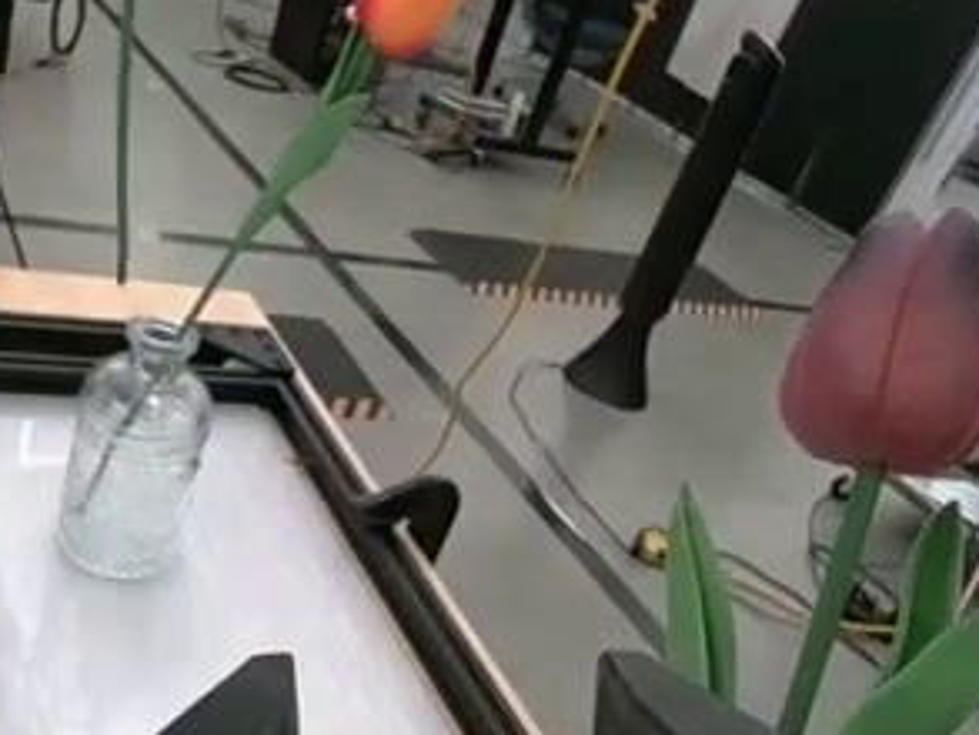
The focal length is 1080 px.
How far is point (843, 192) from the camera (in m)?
5.402
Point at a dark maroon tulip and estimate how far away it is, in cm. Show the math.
Position in the image: (890, 375)
Endpoints: (888, 218), (888, 466)
Size in pixels = 466 - 218 = 248 px
Physical size ≈ 4.2 cm
Depth = focal length * physical size / size in pixels = 1080 * 4.2 / 248 = 18.3 cm
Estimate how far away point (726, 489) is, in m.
2.917
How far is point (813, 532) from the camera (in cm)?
283.8
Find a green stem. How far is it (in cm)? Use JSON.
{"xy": [870, 479], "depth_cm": 18.3}
